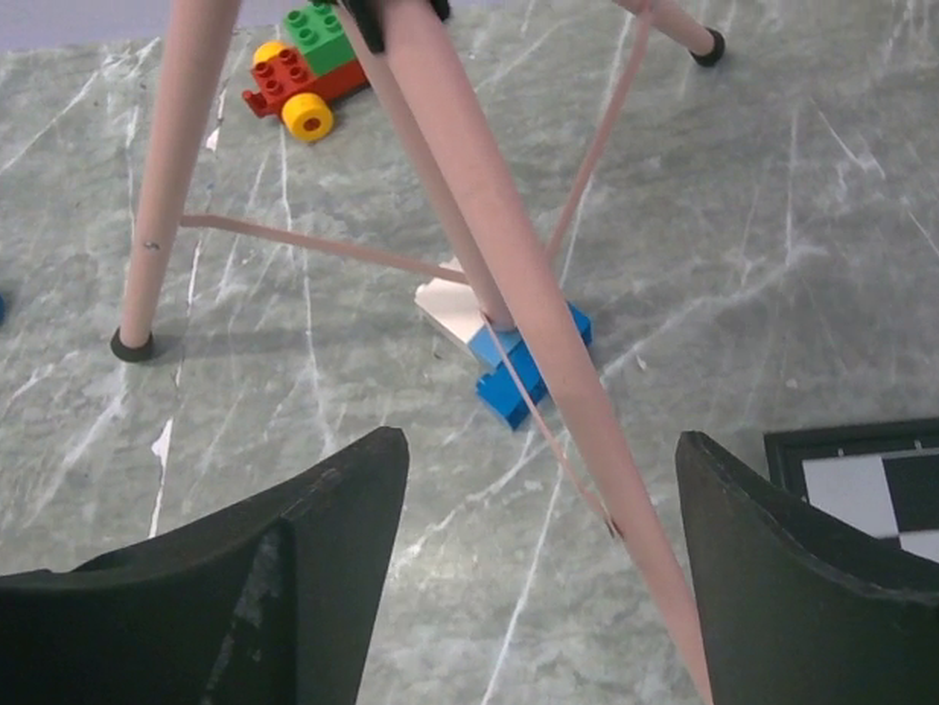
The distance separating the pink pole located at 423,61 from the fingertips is 8.2 centimeters.
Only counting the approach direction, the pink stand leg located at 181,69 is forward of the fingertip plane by 7.9 centimeters.
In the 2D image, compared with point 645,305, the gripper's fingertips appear lower.
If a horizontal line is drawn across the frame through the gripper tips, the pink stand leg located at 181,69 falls above it.
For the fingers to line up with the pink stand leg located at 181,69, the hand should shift 9.0 centimeters left.
